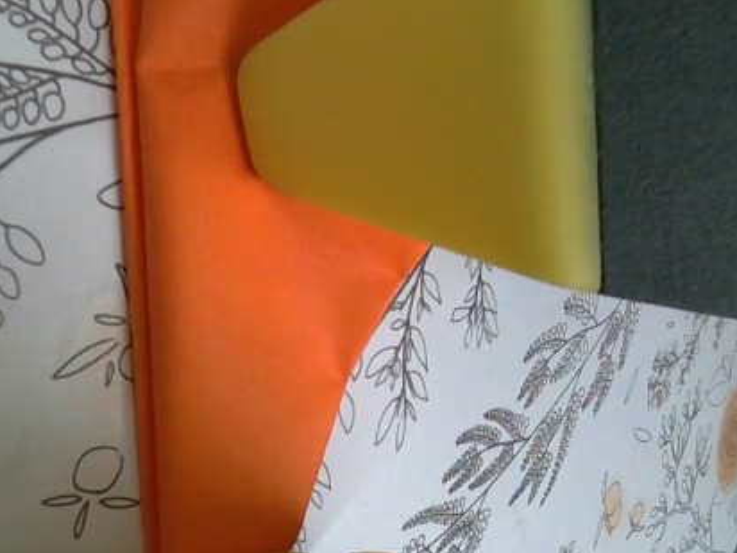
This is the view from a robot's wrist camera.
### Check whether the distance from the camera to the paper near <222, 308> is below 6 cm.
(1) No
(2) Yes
1

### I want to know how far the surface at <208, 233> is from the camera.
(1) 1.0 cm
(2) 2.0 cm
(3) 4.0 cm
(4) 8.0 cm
4

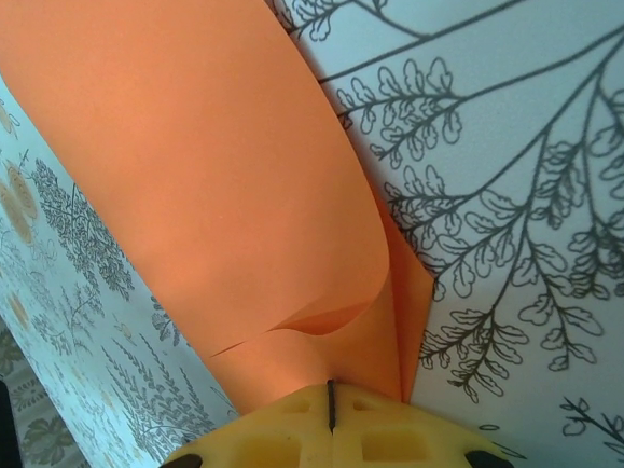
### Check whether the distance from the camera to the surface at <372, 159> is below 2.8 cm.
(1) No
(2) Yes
1

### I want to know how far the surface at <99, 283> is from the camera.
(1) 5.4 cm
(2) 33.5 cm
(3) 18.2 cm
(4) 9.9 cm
3

